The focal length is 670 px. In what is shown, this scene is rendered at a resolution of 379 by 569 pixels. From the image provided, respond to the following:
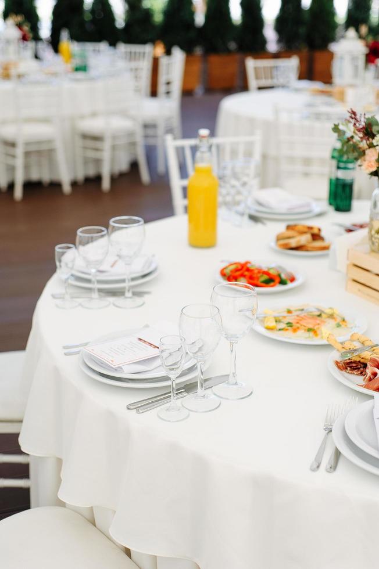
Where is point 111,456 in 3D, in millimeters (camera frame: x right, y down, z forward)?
(-148, 327, 1279)

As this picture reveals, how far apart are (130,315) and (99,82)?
523 centimetres

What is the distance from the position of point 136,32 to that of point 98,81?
587 centimetres

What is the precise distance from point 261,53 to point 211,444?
40.0ft

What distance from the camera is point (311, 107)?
15.4ft

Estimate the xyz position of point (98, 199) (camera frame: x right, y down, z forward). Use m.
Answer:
(-0.81, -0.76, 6.03)

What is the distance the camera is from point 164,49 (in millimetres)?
12062

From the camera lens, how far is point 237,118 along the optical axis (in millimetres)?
4781

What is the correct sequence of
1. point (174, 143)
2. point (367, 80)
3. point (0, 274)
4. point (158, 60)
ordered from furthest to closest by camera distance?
point (158, 60)
point (367, 80)
point (0, 274)
point (174, 143)

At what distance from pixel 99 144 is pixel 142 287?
496 centimetres

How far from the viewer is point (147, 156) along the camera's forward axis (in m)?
7.80

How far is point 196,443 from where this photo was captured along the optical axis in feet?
3.76

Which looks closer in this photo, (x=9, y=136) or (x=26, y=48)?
(x=9, y=136)

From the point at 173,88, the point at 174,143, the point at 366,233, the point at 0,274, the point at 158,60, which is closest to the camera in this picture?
the point at 366,233

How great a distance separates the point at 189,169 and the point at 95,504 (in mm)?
2292

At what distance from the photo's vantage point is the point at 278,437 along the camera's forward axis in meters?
1.16

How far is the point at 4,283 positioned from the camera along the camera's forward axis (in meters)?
4.09

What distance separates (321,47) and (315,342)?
472 inches

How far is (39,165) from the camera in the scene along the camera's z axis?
6.55 metres

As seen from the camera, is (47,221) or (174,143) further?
(47,221)

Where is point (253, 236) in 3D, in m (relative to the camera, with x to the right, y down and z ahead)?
(0.21, -0.16, 2.22)

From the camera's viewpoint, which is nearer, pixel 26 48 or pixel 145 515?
pixel 145 515

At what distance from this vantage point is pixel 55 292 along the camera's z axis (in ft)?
5.88
